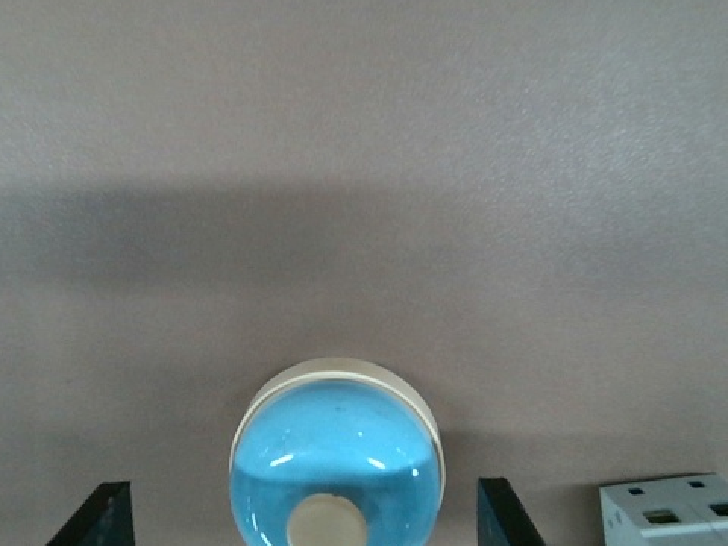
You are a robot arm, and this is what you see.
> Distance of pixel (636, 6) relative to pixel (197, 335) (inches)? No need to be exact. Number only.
6
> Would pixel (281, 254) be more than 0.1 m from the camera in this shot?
Yes
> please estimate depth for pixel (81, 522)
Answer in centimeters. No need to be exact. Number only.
12
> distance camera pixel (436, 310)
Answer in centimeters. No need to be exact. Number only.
18
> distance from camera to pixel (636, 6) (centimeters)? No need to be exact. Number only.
16
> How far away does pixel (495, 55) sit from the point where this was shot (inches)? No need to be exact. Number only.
7
